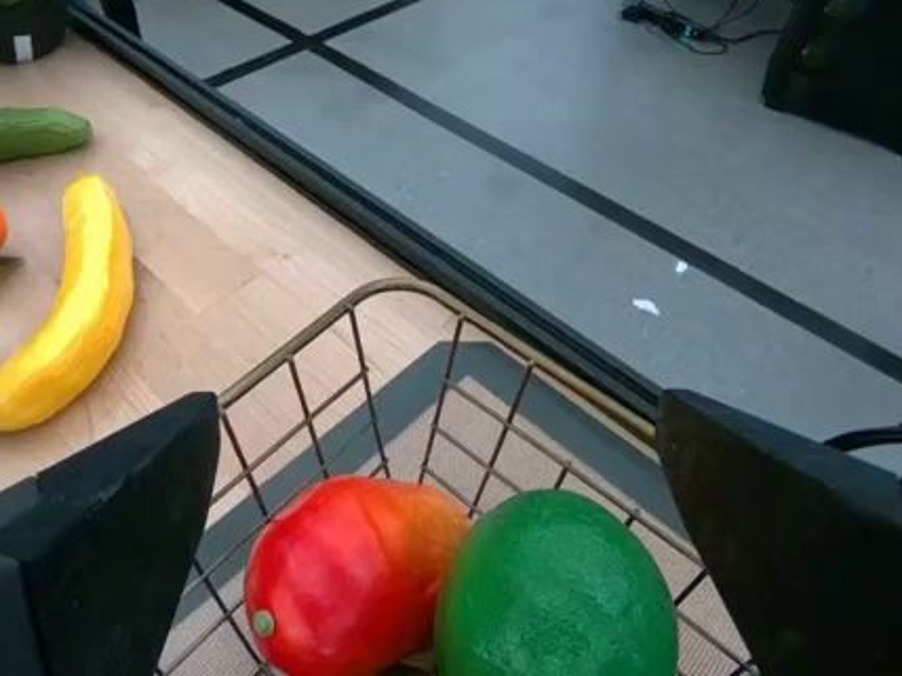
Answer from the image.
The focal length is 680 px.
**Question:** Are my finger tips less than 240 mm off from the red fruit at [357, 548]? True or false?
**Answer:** true

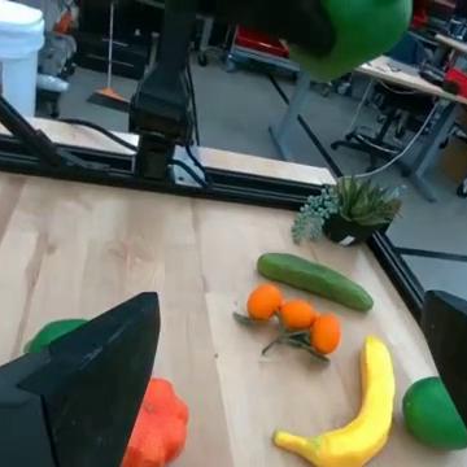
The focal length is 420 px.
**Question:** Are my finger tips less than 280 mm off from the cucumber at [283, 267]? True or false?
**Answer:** false

